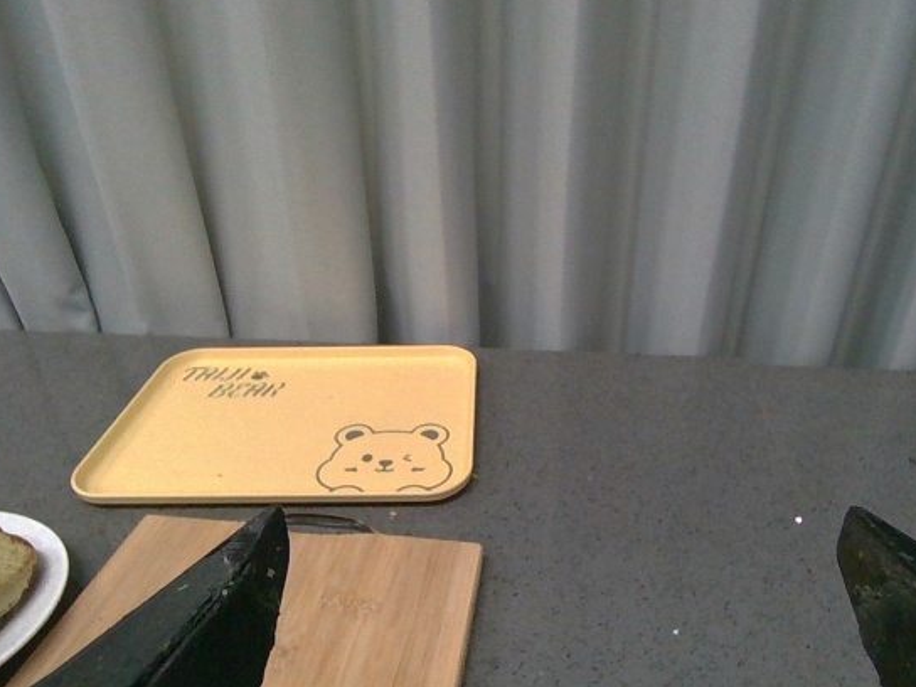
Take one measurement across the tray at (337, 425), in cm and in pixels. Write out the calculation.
Actual span ≈ 31.7 cm
Opposite edges: (109, 427), (473, 424)
Span in the image = √((473 - 109)² + (427 - 424)²) = 364 px
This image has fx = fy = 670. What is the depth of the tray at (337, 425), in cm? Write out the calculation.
Depth = focal length × actual span / span in the image = 670 × 31.7 / 364 = 58.3 cm
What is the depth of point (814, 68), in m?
0.596
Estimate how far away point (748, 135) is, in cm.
60.9
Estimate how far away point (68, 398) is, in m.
0.646
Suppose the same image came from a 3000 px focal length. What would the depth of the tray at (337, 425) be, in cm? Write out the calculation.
Depth = focal length × actual span / span in the image = 3000 × 31.7 / 364 = 261.3 cm
